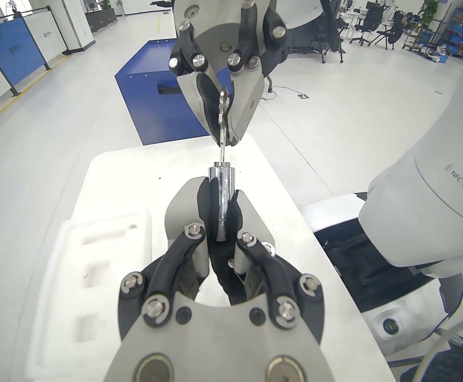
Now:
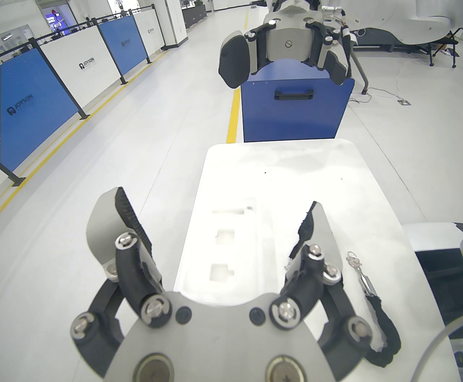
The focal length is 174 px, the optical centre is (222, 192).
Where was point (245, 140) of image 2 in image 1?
[143, 143]
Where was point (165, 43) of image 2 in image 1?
[68, 47]
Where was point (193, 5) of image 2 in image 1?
[100, 8]
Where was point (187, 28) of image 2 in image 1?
[94, 32]
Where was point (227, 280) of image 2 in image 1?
[96, 336]
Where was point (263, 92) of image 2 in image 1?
[145, 86]
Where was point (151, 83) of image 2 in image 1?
[49, 91]
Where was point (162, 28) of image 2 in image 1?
[62, 31]
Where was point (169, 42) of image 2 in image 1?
[72, 46]
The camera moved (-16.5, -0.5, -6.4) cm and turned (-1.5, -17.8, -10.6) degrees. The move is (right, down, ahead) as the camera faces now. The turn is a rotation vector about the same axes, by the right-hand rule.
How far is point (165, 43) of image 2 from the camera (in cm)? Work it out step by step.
In image 1: (68, 47)
Lens distortion: too large to triangulate
Depth ≈ 451.9 cm
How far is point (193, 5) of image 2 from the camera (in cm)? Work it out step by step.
In image 1: (100, 8)
Lens distortion: too large to triangulate
Depth ≈ 525.0 cm
